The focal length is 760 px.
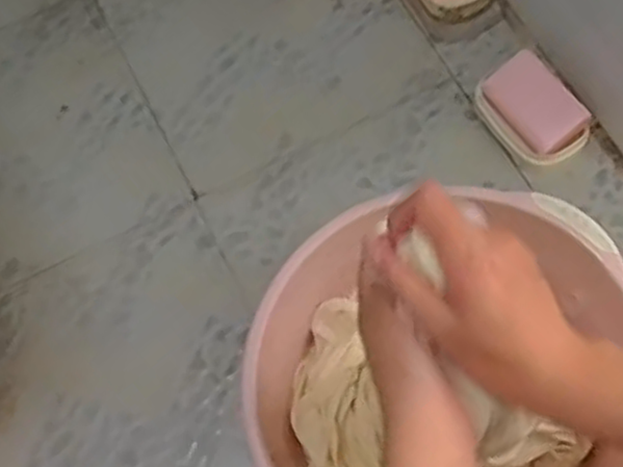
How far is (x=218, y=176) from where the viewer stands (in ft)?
2.660

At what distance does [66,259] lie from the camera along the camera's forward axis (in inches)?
30.91

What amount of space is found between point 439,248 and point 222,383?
1.301 feet

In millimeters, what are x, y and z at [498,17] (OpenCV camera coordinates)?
(215, -246, 869)

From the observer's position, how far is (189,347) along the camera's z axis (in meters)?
0.731

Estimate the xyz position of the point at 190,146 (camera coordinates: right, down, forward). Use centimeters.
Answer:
(-12.7, -9.3, 82.9)

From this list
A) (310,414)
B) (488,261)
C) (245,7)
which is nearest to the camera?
(488,261)

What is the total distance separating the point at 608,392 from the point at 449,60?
0.575m

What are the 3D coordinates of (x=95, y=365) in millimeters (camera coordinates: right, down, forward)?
(-202, 125, 730)

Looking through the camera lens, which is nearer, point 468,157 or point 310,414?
point 310,414

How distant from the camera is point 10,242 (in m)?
0.805

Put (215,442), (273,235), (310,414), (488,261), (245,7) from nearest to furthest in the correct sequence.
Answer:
1. (488,261)
2. (310,414)
3. (215,442)
4. (273,235)
5. (245,7)

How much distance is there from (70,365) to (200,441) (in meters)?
0.146

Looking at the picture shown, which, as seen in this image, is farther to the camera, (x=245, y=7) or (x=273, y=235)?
(x=245, y=7)

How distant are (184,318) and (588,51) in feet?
1.550

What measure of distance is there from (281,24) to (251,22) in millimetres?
36

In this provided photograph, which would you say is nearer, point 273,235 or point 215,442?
point 215,442

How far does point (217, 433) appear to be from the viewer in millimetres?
700

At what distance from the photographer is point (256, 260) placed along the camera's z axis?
0.767 meters

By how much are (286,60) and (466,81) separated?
0.201 m

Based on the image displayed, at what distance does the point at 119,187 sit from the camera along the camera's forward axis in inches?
32.10

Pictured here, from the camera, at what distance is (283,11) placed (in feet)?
2.957

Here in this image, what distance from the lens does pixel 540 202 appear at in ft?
2.011
